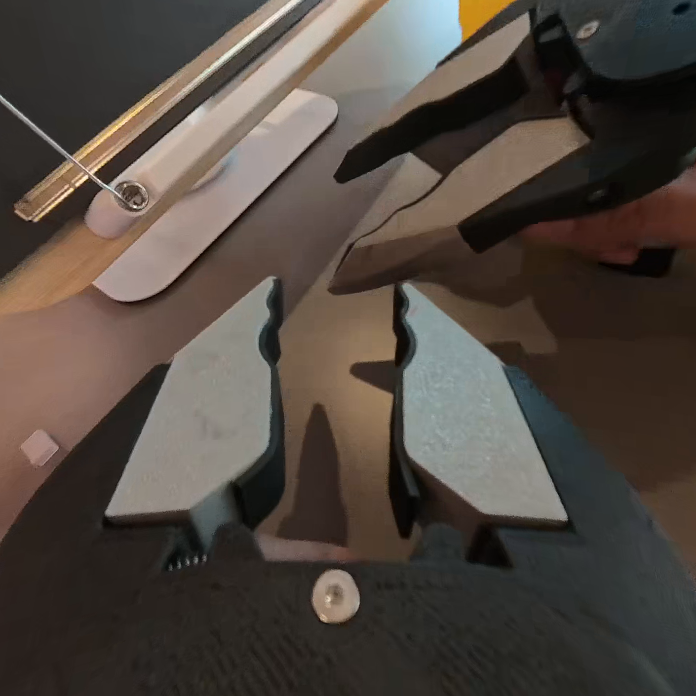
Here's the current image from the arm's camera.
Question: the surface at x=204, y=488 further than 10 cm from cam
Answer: No.

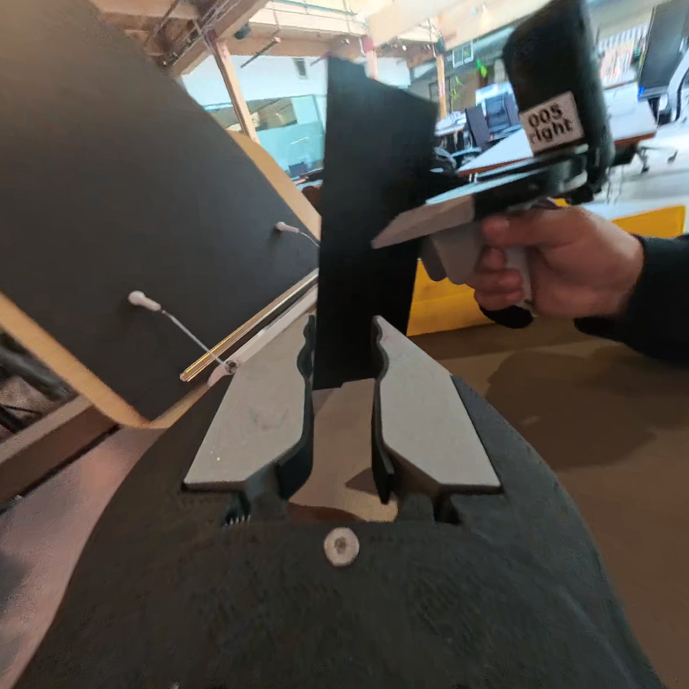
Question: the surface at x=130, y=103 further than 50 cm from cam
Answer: No.

